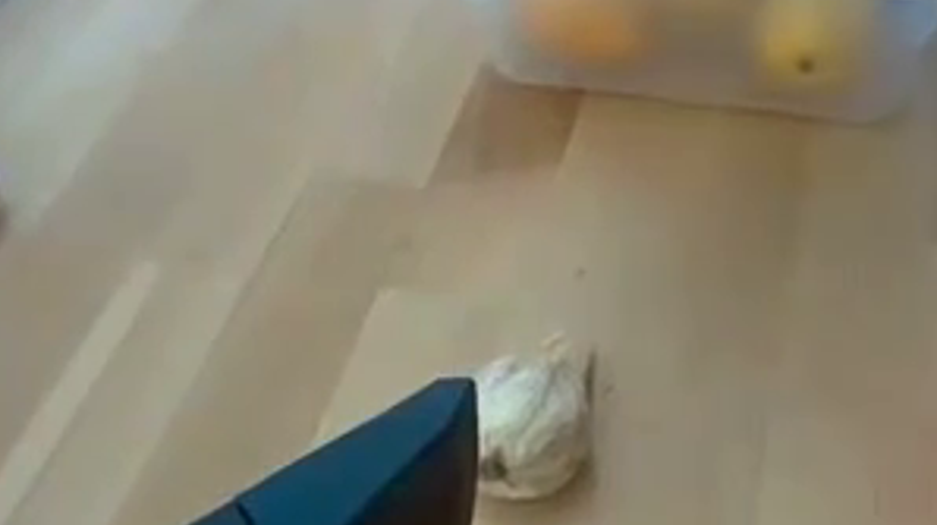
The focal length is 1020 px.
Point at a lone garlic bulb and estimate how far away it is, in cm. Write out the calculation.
Position in the image: (529, 416)
Endpoints: (532, 353), (532, 498)
Apparent size = 498 − 353 = 145 px
Real size ≈ 4.1 cm
Distance = focal length × real size / apparent size = 1020 × 4.1 / 145 = 28.8 cm
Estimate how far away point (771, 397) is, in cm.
32.5
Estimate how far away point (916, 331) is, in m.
0.338
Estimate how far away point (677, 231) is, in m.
0.369
